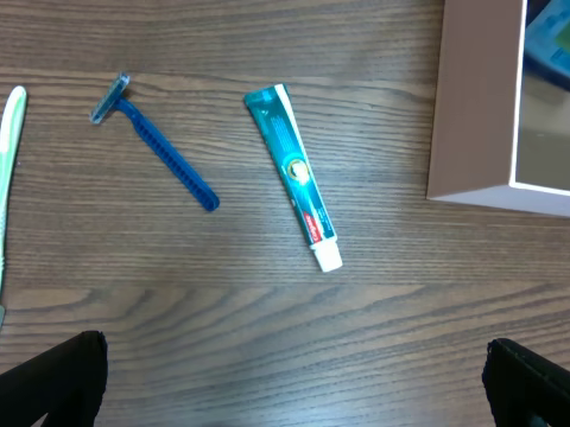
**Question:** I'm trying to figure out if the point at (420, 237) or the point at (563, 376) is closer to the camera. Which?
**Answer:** Closer: the point at (563, 376)

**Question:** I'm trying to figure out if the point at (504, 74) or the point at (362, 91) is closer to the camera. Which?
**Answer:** Closer: the point at (504, 74)

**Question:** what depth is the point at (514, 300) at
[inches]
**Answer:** It's about 12.1 inches away.

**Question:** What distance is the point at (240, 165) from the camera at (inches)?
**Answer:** Depth: 11.6 inches.

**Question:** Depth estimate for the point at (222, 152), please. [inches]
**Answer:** It's 11.6 inches away.

